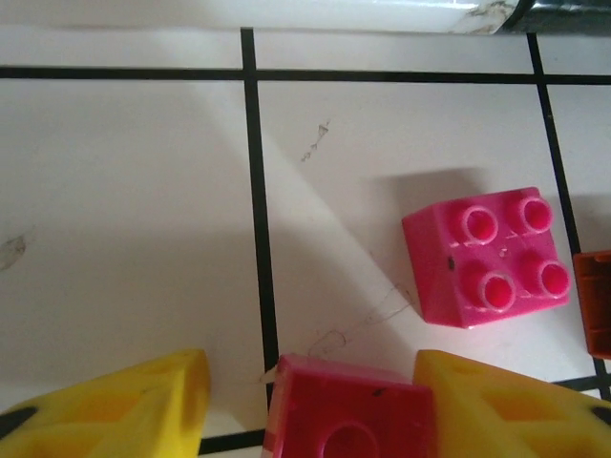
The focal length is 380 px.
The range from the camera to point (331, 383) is 7.8 cm.
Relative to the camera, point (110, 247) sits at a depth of 9.7 cm.
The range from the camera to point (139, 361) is 9.3 cm.
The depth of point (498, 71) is 12.7 cm.
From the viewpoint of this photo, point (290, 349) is 10.0 cm away.
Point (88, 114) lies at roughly 10.1 cm from the camera.
